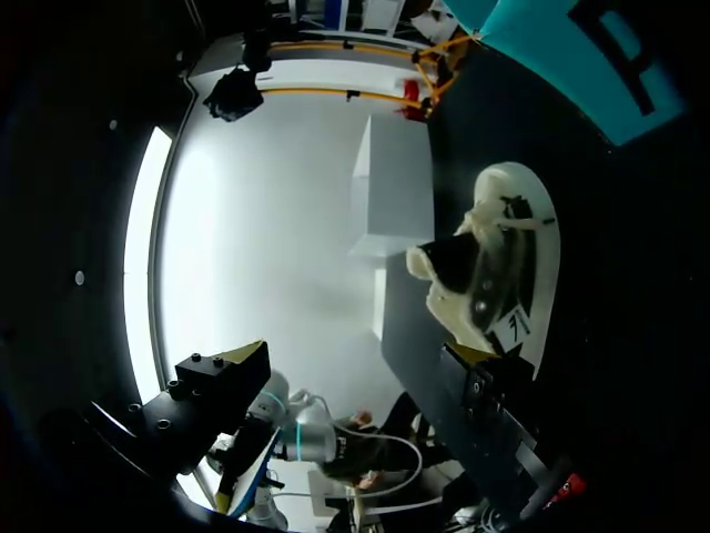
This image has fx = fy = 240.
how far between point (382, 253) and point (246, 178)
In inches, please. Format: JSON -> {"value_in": 56.1}
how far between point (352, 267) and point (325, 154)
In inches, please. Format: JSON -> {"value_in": 35.3}
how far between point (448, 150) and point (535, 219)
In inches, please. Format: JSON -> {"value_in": 11.5}
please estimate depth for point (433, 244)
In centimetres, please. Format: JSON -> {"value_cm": 19.7}
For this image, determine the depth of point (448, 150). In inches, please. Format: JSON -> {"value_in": 15.3}
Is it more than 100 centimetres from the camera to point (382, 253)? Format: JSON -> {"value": false}
